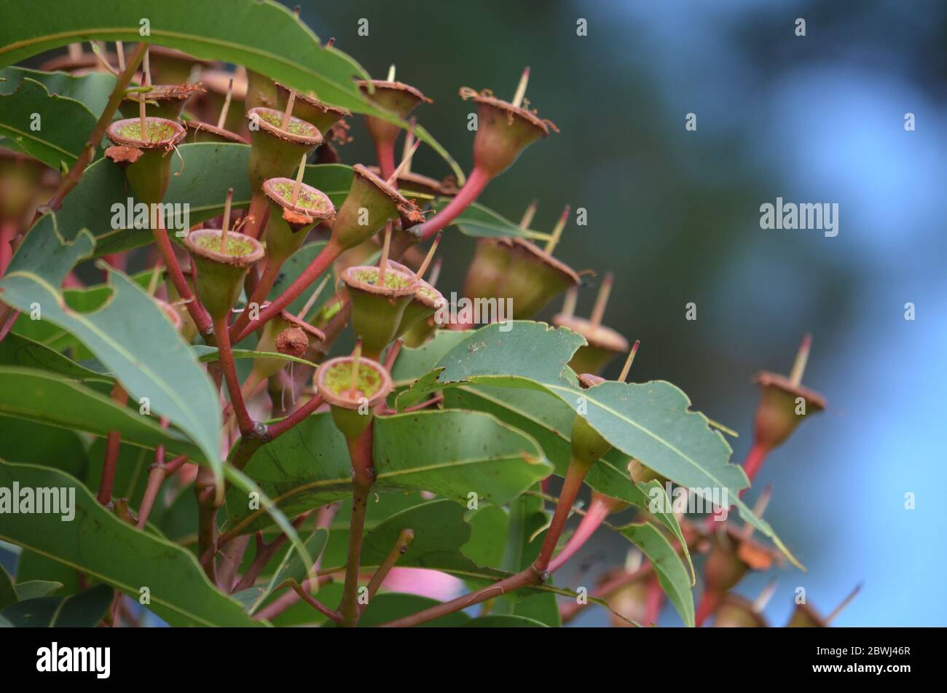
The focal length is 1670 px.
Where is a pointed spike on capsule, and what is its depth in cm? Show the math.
Location: (226, 221)
Endpoints: (223, 253), (230, 187)
Apparent span = √((230 - 223)² + (253 - 187)²) = 66 px
True span ≈ 1.1 cm
Depth = focal length × true span / apparent span = 1670 × 1.1 / 66 = 27.8 cm
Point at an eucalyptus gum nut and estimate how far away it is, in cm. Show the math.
Location: (220, 269)
Endpoints: (218, 318), (220, 231)
Apparent span = √((220 - 218)² + (318 - 231)²) = 87 px
True span ≈ 1.4 cm
Depth = focal length × true span / apparent span = 1670 × 1.4 / 87 = 26.9 cm
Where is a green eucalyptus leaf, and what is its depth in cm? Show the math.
Location: (602, 406)
Endpoints: (460, 344), (803, 568)
Apparent span = √((803 - 460)² + (568 - 344)²) = 410 px
True span ≈ 7.0 cm
Depth = focal length × true span / apparent span = 1670 × 7.0 / 410 = 28.5 cm
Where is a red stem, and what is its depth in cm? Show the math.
Location: (111, 452)
Endpoints: (103, 505), (120, 385)
Apparent span = √((120 - 103)² + (505 - 385)²) = 121 px
True span ≈ 2.2 cm
Depth = focal length × true span / apparent span = 1670 × 2.2 / 121 = 30.4 cm
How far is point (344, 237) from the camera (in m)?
0.299
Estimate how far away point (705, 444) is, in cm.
27.9
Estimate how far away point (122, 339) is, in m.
0.246
